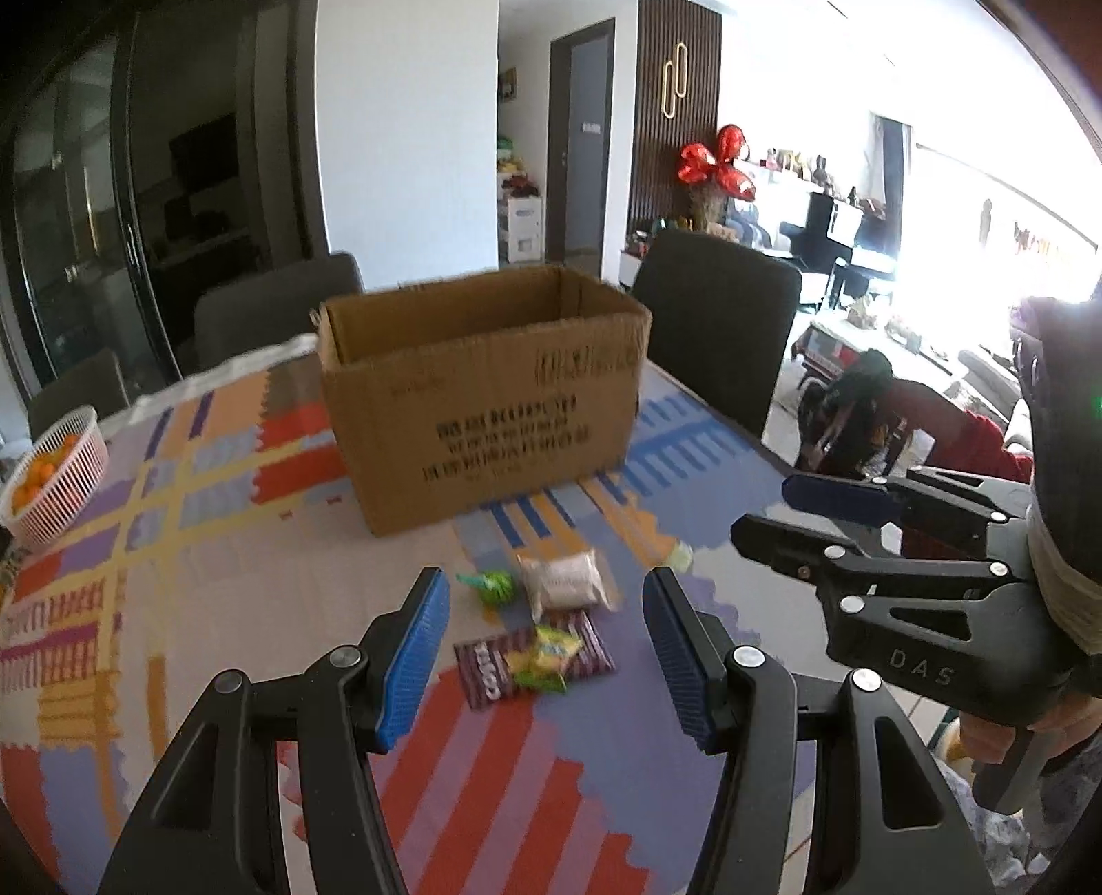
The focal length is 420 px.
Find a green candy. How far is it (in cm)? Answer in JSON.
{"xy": [496, 586], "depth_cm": 27.1}
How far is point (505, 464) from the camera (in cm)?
32.6
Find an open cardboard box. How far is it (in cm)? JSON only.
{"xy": [483, 407], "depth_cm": 28.2}
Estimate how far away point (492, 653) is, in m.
0.252
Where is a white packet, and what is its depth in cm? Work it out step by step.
Location: (562, 580)
Edge pixels: (524, 588), (601, 575)
Size in pixels = sqrt((601 - 524)^2 + (588 - 575)^2) = 78 px
Actual size ≈ 5.3 cm
Distance from the camera = focal length * actual size / size in pixels = 420 * 5.3 / 78 = 28.5 cm
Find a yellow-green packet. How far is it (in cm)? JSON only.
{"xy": [545, 655], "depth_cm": 23.5}
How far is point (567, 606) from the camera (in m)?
0.272
